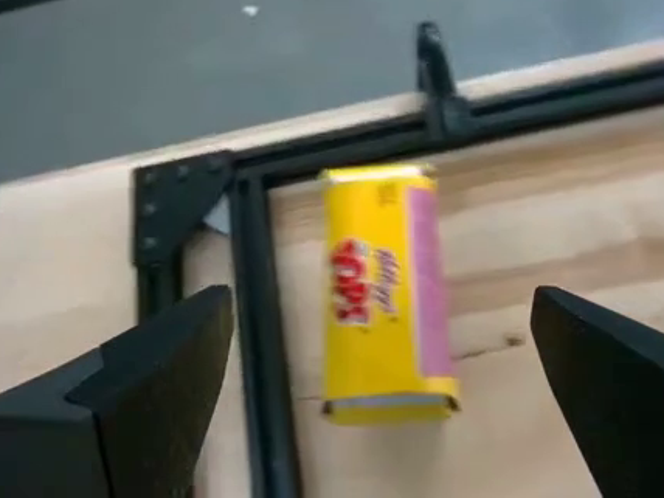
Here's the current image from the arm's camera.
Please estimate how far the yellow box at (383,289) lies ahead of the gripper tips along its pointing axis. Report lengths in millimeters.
27 millimeters
